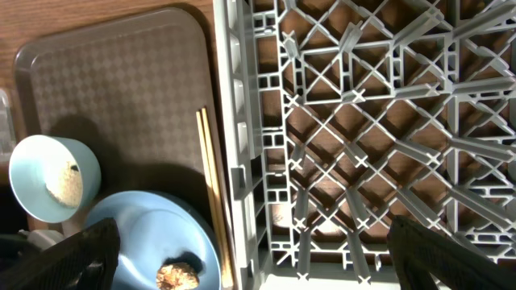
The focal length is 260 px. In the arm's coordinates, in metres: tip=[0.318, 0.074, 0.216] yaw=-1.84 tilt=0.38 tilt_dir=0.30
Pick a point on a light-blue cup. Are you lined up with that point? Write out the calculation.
Light-blue cup: pixel (36, 152)
Going straight down, the gripper lands at: (294, 157)
Error right in the image ≈ -0.348 m
Error up in the image ≈ -0.008 m
Image right, in the arm's axes = (cos(yaw), sin(yaw)) = (cos(-1.84), sin(-1.84)) = (-0.266, -0.964)
Image up, in the arm's axes = (-sin(yaw), cos(yaw)) = (0.964, -0.266)
Move = error right * image right + error up * image up = -0.348 * (-0.266, -0.964) + (-0.008) * (0.964, -0.266) = (0.085, 0.338) m
Target = tip + move = (0.318, 0.074) + (0.085, 0.338) = (0.403, 0.412) m
Length of the move = sqrt(0.085^2 + 0.338^2) = 0.349 m
Lined up (within 0.02 m)? 0.349 >= 0.02, so no
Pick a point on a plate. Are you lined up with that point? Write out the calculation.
Plate: pixel (167, 236)
Going straight down, the gripper lands at: (294, 157)
Error right in the image ≈ -0.176 m
Error up in the image ≈ -0.125 m
Image right, in the arm's axes = (cos(yaw), sin(yaw)) = (cos(-1.84), sin(-1.84)) = (-0.266, -0.964)
Image up, in the arm's axes = (-sin(yaw), cos(yaw)) = (0.964, -0.266)
Move = error right * image right + error up * image up = -0.176 * (-0.266, -0.964) + (-0.125) * (0.964, -0.266) = (-0.074, 0.203) m
Target = tip + move = (0.318, 0.074) + (-0.074, 0.203) = (0.244, 0.277) m
Length of the move = sqrt((-0.074)^2 + 0.203^2) = 0.216 m
Lined up (within 0.02 m)? 0.216 >= 0.02, so no
